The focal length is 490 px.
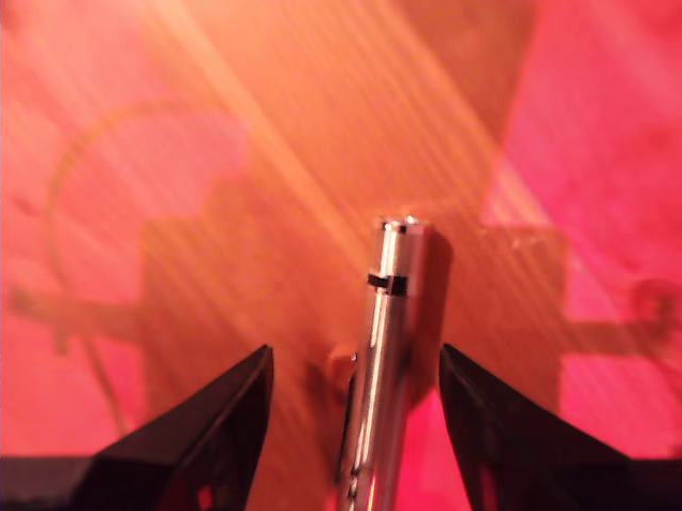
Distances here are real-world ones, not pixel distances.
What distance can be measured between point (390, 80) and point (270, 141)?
3.9 centimetres

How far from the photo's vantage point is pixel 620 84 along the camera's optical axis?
0.438 ft

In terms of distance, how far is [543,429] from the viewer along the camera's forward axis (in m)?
0.087

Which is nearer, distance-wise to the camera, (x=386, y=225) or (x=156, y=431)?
(x=156, y=431)

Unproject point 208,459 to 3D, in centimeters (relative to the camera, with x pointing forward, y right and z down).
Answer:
(8.7, -2.3, 3.6)

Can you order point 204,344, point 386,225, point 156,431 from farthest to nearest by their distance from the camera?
point 204,344 → point 386,225 → point 156,431

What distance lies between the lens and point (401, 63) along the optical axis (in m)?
0.138

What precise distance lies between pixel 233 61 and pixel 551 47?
0.294ft

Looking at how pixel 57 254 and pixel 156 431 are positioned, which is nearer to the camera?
pixel 156 431

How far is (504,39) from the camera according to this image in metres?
0.135

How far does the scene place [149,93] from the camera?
0.483 ft

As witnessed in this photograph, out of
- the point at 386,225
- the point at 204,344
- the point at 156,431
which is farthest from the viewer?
the point at 204,344

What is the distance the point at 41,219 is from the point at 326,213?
0.298 feet

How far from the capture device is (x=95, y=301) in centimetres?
15.8

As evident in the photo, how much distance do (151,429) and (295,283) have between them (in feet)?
0.227

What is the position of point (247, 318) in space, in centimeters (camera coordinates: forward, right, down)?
(15.3, -2.9, 2.0)

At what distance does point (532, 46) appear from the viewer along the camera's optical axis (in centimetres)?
13.4

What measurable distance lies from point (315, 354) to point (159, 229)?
0.062m

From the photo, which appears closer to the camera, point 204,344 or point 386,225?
point 386,225

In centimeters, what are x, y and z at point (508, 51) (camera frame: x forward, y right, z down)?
(13.5, 4.6, -5.6)

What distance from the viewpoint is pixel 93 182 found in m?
0.153

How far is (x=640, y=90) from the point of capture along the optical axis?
0.436 ft
